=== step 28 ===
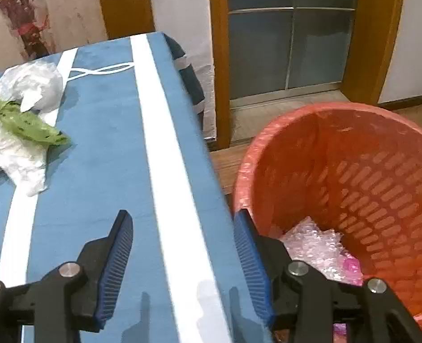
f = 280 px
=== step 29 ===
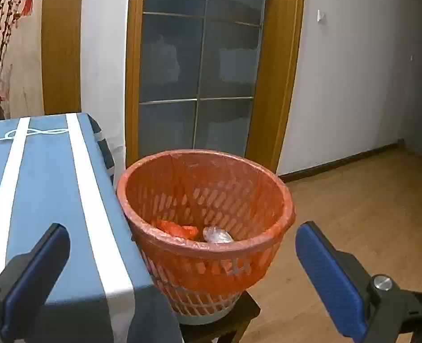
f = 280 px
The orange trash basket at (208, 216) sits 24 inches from the camera.
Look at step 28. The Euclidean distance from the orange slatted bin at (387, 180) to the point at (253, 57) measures 47 inches.
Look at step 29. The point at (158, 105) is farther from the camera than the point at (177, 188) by 39 inches.
